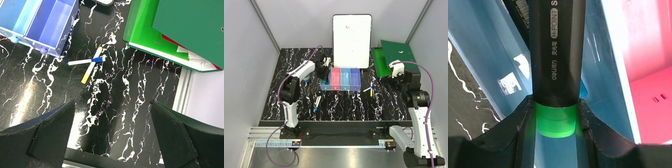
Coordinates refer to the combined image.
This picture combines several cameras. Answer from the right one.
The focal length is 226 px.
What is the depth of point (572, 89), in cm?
12.5
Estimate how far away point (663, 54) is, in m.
0.21
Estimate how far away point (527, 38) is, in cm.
16.8
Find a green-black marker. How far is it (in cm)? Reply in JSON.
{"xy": [556, 39], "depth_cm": 10.5}
